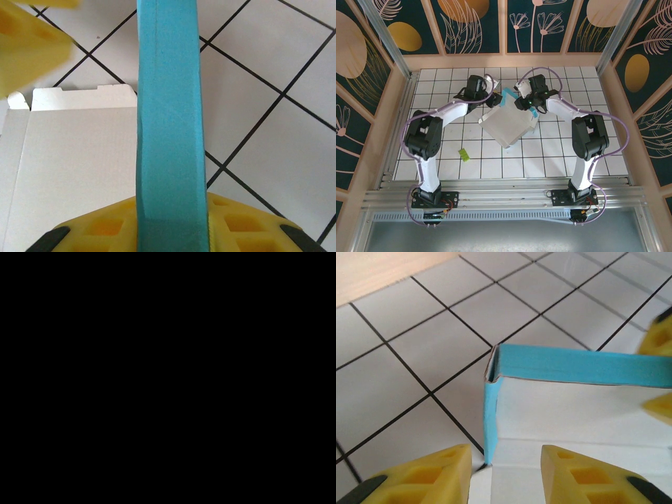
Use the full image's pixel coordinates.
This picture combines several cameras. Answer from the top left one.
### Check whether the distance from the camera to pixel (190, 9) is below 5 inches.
Yes

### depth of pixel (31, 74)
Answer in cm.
~8.8 centimeters

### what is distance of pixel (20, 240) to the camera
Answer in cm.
~19.5 centimeters

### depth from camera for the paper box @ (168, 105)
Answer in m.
~0.079 meters

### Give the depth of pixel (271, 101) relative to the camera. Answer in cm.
~21.3 centimeters

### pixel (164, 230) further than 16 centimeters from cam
No

